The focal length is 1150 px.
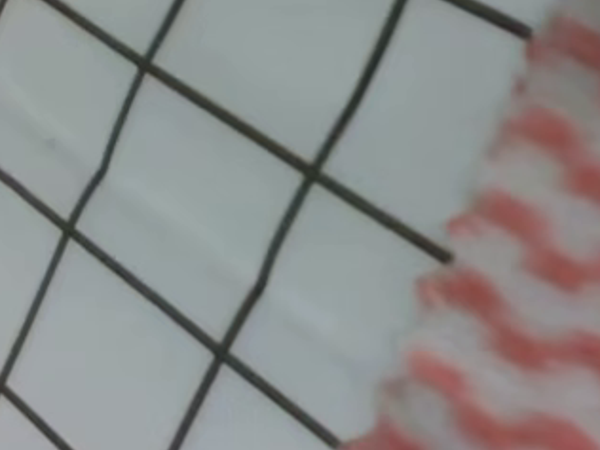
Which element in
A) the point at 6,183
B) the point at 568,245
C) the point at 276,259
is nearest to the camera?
the point at 568,245

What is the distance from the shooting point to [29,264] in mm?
249

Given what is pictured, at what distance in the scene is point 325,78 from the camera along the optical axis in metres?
0.21

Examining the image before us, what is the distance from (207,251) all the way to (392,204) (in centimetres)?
4.1

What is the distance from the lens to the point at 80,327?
9.42 inches

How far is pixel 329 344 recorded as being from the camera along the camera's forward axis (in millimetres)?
208

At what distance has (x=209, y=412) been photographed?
0.726 ft

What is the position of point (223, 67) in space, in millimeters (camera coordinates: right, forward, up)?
(-15, 225, 31)

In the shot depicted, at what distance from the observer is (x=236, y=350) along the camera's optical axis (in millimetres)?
219

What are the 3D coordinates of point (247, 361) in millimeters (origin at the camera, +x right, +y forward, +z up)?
(-10, 218, -26)

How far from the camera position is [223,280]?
0.22 meters

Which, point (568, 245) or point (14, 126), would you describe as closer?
point (568, 245)

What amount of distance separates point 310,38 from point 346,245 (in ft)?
0.13

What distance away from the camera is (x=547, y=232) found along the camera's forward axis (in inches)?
7.38

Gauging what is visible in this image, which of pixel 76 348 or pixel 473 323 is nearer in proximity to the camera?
pixel 473 323

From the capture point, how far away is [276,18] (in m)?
0.22

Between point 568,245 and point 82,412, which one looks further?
point 82,412

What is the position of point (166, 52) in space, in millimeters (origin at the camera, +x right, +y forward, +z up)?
(-27, 233, 35)

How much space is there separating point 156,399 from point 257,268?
0.04m

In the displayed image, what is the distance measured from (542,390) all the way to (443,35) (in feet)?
0.21

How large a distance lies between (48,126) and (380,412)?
0.10 metres

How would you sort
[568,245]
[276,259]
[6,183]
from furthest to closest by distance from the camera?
[6,183]
[276,259]
[568,245]

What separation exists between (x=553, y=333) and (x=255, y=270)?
2.34 inches
